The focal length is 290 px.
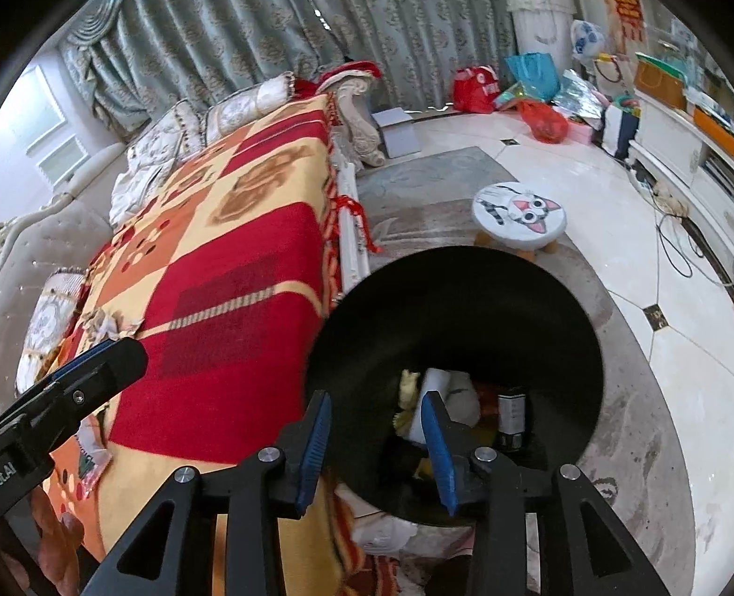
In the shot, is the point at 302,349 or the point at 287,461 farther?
the point at 302,349

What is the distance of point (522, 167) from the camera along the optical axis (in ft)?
3.52

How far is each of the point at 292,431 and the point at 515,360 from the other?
25.7cm

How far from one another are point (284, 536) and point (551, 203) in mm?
857

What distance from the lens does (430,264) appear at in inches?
9.19

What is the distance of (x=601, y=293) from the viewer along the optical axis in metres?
0.63

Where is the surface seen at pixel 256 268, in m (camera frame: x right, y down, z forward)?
(-0.105, -0.030, 0.264)

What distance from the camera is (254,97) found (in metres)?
1.26

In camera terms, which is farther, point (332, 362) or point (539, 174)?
point (539, 174)

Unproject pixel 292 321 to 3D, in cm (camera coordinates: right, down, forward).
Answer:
(-5.6, 1.7, 21.2)

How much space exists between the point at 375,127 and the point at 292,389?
1.41 m

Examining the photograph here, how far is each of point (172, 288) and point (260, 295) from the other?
0.17 meters

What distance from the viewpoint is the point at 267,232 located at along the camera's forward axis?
0.30m

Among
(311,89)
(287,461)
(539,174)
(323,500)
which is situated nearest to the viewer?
(287,461)

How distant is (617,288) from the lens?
2.033ft

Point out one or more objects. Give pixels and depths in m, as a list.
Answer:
- black round bin [463,294]: 0.250 m
- dark bottle [512,413]: 0.281 m
- small cat-face stool [519,214]: 0.655 m

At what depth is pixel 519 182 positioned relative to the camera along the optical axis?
100.8cm

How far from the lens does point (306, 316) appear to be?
223mm
